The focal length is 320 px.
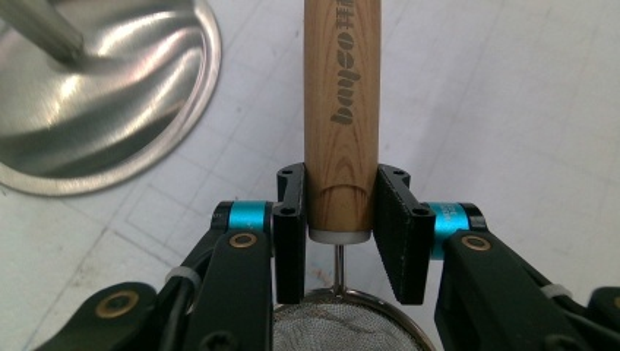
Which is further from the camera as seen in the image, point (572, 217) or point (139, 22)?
point (139, 22)

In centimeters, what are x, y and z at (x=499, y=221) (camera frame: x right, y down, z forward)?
(8.6, 2.1, 14.4)

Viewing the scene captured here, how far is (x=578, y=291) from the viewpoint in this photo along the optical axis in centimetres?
13.4

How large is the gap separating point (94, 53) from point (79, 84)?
0.020 metres

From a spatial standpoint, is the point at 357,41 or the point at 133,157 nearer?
the point at 357,41

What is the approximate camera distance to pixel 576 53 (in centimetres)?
16.6

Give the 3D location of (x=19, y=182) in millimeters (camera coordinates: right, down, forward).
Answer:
(-148, 3, 161)

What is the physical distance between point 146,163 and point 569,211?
0.665 feet

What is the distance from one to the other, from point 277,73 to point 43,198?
0.137 metres

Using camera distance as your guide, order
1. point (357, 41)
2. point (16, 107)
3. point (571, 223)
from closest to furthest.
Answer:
point (357, 41)
point (571, 223)
point (16, 107)

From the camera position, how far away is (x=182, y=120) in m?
0.166

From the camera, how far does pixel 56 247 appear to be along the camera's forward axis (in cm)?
15.3

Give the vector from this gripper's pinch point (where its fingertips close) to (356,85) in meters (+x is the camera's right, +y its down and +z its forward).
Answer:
(0.003, -0.031, -0.029)

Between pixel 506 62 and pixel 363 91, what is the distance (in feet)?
0.418

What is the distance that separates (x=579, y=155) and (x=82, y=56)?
0.258 meters

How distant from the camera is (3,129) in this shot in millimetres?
162

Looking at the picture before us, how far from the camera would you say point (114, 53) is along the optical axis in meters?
0.172

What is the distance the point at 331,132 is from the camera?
8.5cm

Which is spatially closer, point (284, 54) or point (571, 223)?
point (571, 223)

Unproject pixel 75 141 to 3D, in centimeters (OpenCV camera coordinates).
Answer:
(-11.9, -1.8, 15.9)

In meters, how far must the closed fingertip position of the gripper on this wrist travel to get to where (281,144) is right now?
0.059

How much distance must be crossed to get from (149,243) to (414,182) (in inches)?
5.10

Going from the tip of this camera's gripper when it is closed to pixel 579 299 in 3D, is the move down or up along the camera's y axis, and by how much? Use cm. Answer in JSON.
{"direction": "down", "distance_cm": 4.5}

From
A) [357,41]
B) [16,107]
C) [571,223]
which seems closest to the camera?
[357,41]

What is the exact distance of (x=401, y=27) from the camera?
0.178 metres

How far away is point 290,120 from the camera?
16.5cm

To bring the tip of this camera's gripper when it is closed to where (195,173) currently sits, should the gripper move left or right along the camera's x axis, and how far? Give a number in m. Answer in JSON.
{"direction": "left", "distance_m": 0.068}
